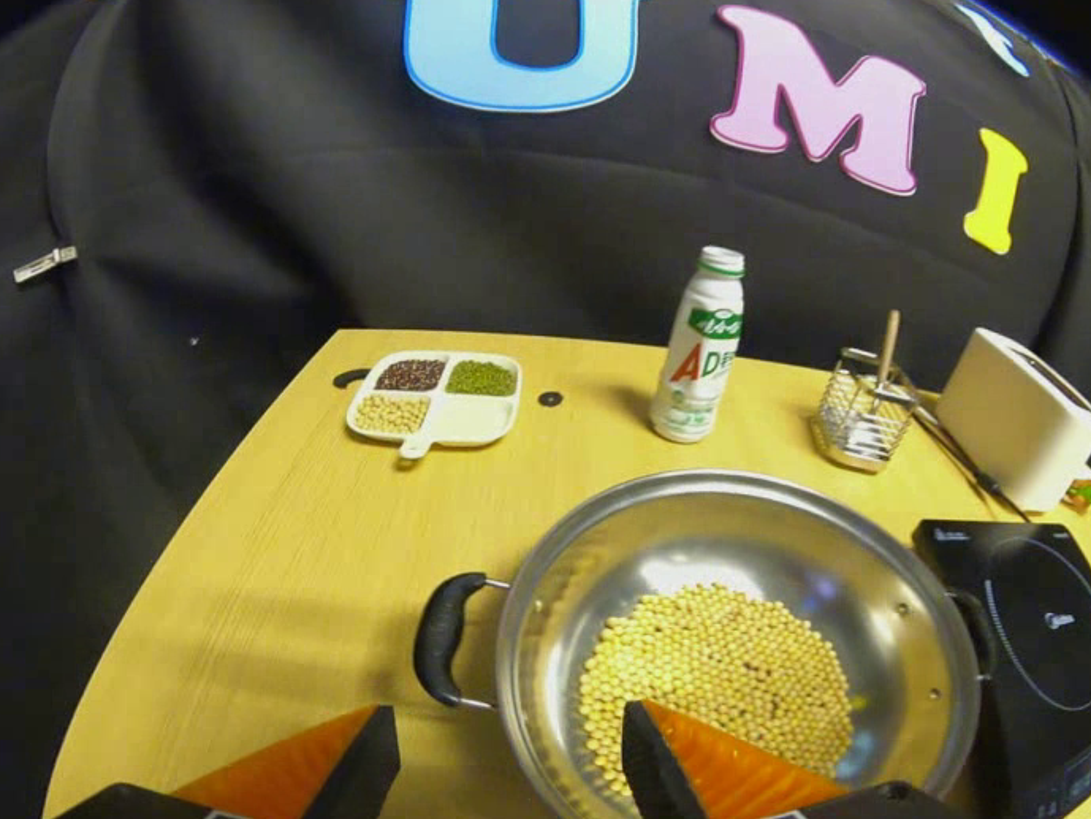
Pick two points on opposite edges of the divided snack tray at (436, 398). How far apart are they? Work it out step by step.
Actual span: about 16.4 cm
Opposite edges: (350, 404), (518, 404)
Apparent span = 518 - 350 = 168 px
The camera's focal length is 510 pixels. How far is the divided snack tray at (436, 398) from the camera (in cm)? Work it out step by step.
Depth = focal length * actual span / apparent span = 510 * 16.4 / 168 = 49.8 cm
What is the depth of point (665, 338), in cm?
71.3
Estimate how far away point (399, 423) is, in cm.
45.2
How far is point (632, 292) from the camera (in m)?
0.66
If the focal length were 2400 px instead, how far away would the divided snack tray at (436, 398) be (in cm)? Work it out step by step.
Depth = focal length * actual span / apparent span = 2400 * 16.4 / 168 = 234.3 cm
